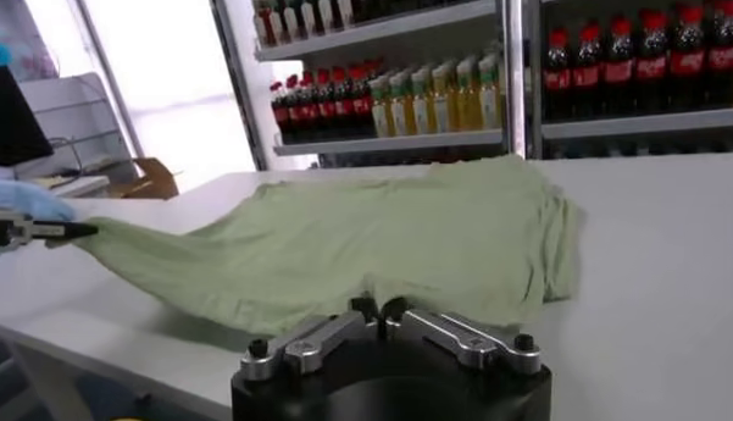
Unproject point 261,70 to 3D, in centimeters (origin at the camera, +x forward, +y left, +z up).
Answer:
(226.3, 58.5, 78.1)

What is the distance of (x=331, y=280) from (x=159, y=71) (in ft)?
9.060

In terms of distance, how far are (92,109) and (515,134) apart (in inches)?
124.26

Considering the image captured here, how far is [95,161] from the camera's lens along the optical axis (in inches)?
118.92

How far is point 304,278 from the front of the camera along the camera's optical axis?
46.9 centimetres

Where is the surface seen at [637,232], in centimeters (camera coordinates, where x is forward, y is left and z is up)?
(44.5, -30.1, -2.5)

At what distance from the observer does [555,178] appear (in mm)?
616

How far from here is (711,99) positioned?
97.9cm

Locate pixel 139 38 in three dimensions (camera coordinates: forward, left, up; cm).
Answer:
(262.7, 147.3, 111.5)

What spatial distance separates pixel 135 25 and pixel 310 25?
185.3cm

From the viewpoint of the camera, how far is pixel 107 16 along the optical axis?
2.682m

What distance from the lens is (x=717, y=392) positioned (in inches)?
10.13

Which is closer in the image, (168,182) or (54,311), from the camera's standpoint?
(54,311)

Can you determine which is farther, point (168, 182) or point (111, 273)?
point (168, 182)

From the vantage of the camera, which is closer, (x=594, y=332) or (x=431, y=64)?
(x=594, y=332)

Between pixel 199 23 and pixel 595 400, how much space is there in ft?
8.777

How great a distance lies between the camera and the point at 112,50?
2.782 meters

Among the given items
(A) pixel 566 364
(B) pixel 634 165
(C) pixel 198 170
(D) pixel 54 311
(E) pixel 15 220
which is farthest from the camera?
(C) pixel 198 170

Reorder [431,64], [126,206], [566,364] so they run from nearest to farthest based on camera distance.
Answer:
[566,364] → [126,206] → [431,64]

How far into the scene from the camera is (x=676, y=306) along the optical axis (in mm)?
333

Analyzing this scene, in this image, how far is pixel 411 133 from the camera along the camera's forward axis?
135.3 centimetres

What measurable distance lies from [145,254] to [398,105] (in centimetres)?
100.6

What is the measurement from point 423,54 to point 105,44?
8.078ft
